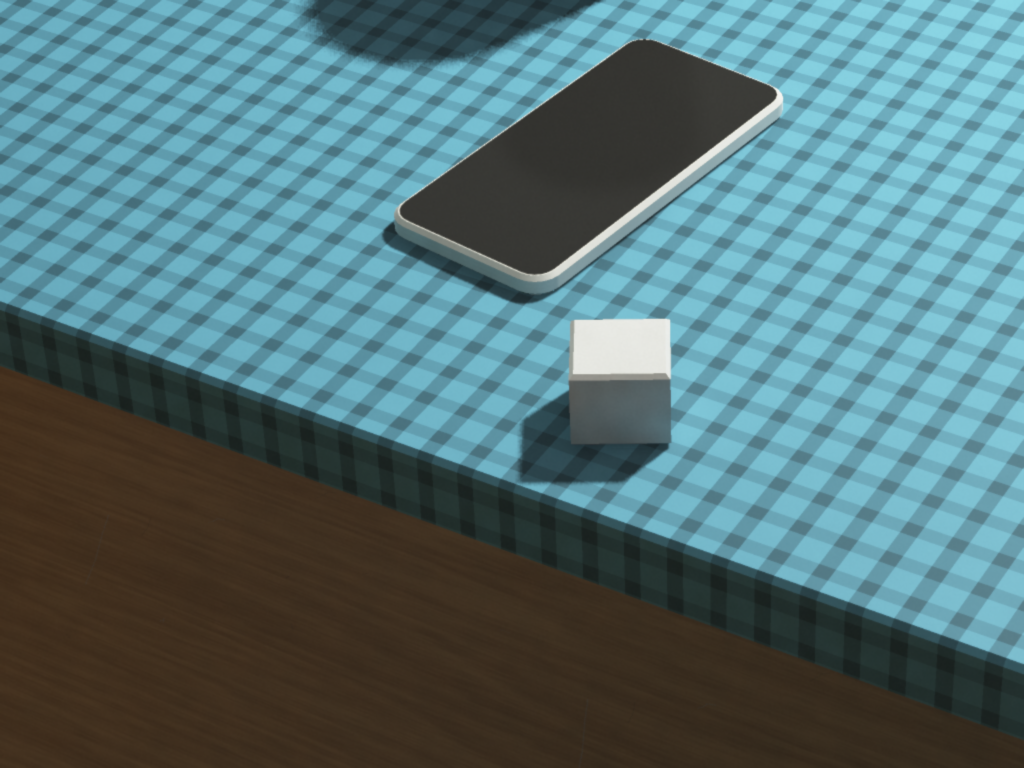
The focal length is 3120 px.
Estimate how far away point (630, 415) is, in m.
0.983
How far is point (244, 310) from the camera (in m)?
1.057
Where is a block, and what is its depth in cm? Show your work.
Pixel: (620, 381)
Opposite edges: (620, 320), (620, 443)
Apparent size = 443 - 320 = 123 px
Actual size ≈ 3.9 cm
Depth = focal length * actual size / apparent size = 3120 * 3.9 / 123 = 98.9 cm
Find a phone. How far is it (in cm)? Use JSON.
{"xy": [588, 165], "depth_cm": 110.2}
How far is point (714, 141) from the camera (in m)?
1.111
